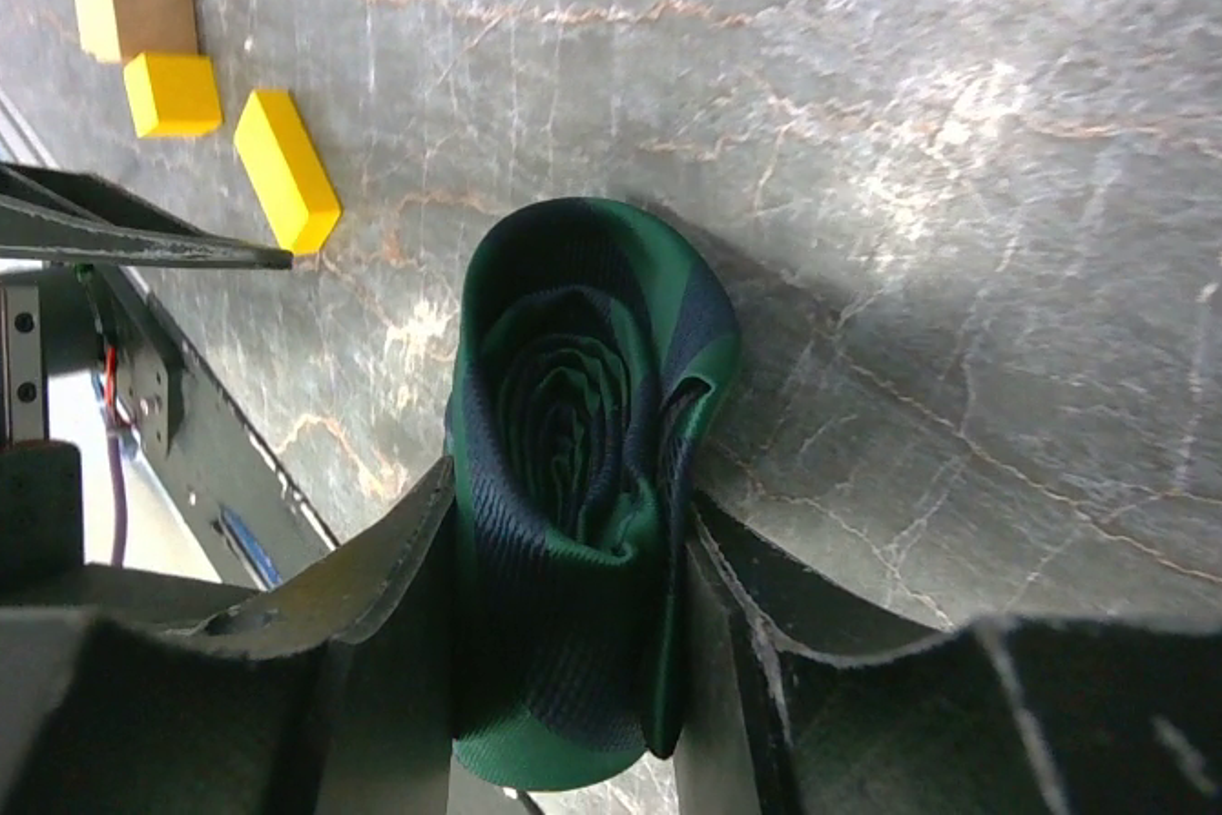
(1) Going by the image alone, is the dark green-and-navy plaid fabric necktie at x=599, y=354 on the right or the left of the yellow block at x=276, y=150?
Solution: Right.
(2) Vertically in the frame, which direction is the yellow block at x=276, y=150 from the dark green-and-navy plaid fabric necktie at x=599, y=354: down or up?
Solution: Up.
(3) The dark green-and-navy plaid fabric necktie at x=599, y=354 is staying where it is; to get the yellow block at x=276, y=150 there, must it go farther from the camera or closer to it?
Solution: Closer.
